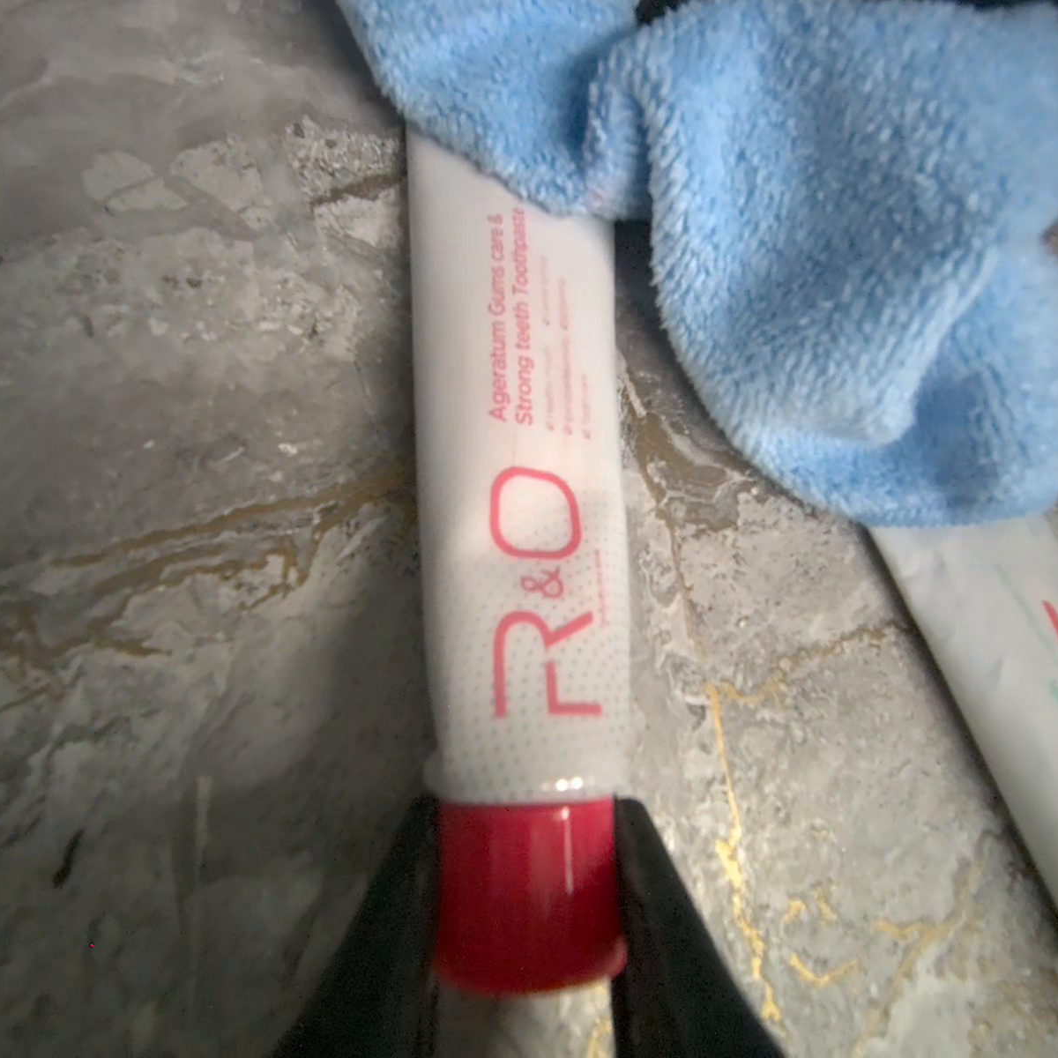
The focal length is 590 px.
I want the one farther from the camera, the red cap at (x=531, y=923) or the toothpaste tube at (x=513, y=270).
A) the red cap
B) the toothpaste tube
B
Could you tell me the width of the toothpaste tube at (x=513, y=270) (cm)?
3.2 centimeters.
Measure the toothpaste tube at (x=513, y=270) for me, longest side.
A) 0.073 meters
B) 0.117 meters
B
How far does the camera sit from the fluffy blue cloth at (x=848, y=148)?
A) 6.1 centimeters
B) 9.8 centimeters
B
